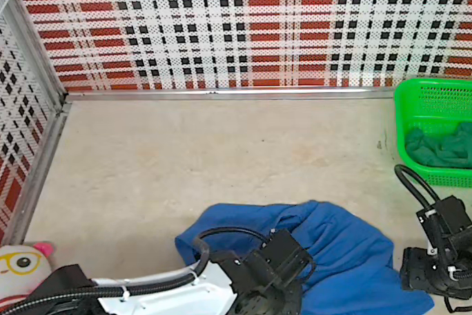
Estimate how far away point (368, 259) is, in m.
0.935
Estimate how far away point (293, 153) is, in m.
1.125
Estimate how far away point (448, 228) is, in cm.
69.6
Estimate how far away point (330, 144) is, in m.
1.150
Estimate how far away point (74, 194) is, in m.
1.058
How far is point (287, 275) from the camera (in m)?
0.701
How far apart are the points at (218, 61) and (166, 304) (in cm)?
79.4
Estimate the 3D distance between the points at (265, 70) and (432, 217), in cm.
67.1
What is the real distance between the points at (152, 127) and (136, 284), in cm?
71.2
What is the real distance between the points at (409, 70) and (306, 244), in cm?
57.1
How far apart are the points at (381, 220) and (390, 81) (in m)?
0.417
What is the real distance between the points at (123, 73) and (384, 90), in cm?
65.3
